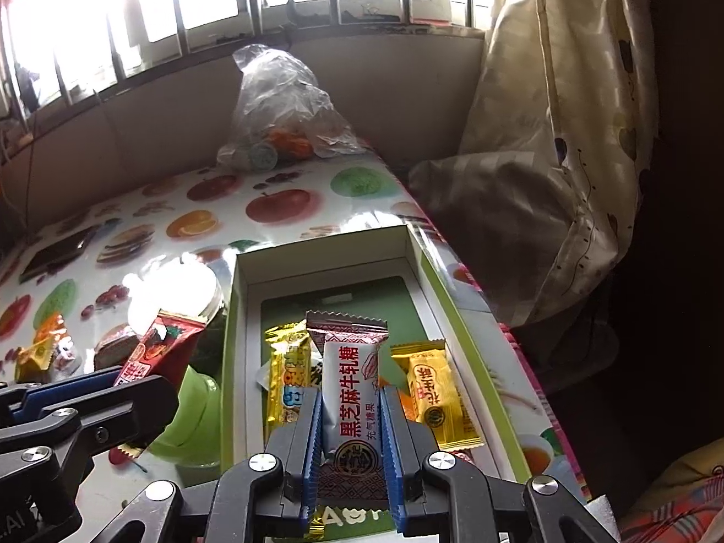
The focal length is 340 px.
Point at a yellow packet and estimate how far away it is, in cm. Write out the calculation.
Pixel: (291, 342)
Edge pixels: (269, 379), (310, 379)
Size in pixels = 310 - 269 = 41 px
Real size ~ 2.4 cm
Depth = focal length * real size / size in pixels = 340 * 2.4 / 41 = 19.9 cm
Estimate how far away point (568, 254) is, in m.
0.461
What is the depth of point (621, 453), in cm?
55.2
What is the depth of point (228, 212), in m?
0.409
